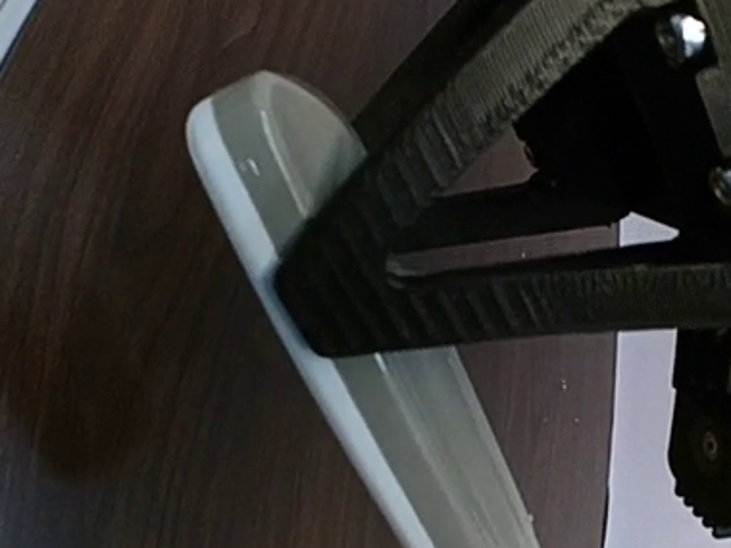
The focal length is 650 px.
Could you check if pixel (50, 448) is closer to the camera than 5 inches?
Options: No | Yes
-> No
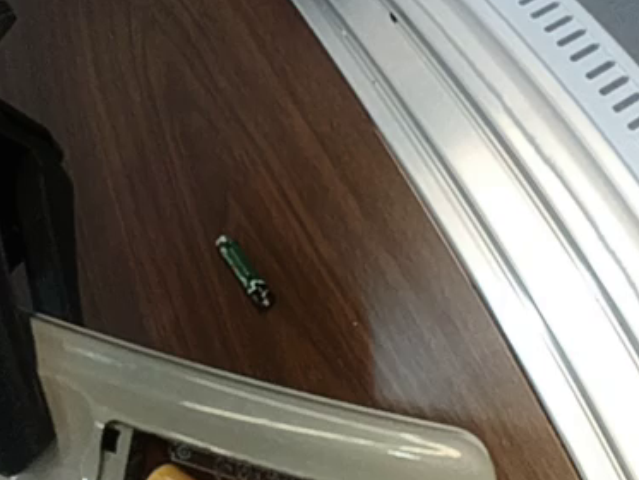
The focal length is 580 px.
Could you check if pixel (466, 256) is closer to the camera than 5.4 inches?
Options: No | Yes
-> No
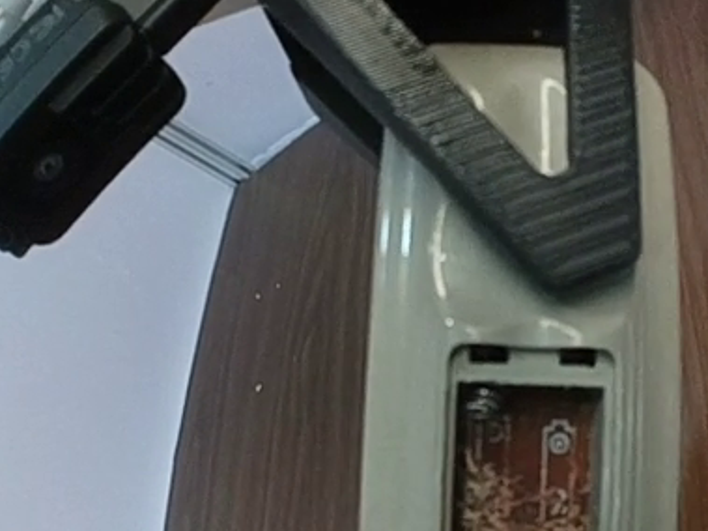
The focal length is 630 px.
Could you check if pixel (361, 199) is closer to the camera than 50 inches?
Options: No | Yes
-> Yes
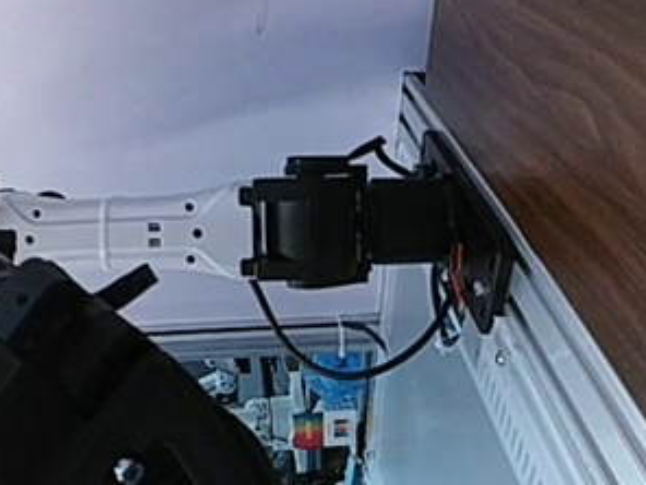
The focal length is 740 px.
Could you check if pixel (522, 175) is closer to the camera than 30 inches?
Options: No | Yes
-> Yes
